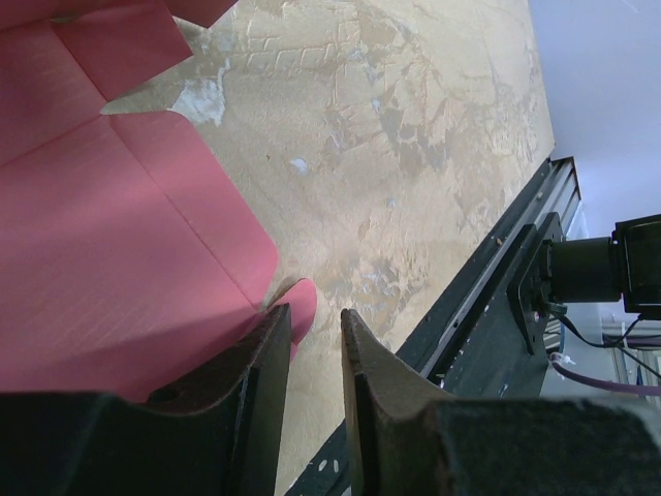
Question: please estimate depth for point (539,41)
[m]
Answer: 0.563

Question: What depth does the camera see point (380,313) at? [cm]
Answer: 20.5

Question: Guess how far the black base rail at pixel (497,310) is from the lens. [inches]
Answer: 12.6

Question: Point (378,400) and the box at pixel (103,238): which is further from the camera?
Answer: box at pixel (103,238)

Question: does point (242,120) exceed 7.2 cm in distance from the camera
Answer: yes

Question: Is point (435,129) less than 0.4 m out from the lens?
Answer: yes

